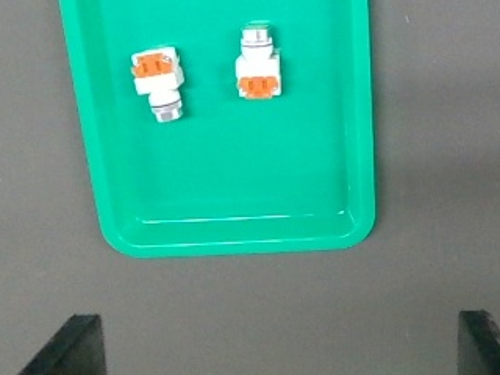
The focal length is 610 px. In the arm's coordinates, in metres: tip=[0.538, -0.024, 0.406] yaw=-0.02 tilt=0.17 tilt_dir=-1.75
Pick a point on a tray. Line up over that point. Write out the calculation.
Tray: at (241, 232)
Spot straight below the gripper: (322, 76)
Offset right in the picture ≈ -0.082 m
Offset up in the picture ≈ -0.153 m
Picture right, in the arm's axes = (cos(yaw), sin(yaw)) = (cos(-0.02), sin(-0.02)) = (1.000, -0.020)
Picture up, in the arm's axes = (-sin(yaw), cos(yaw)) = (0.020, 1.000)
Move = offset right · picture right + offset up · picture up = -0.082 · (1.000, -0.020) + (-0.153) · (0.020, 1.000) = (-0.085, -0.151) m
Goal = tip + move = (0.538, -0.024) + (-0.085, -0.151) = (0.453, -0.175) m
Length of the move = √((-0.085)² + (-0.151)²) = 0.173 m
Lined up before moving (within 0.02 m)? 0.173 ≥ 0.02, so no
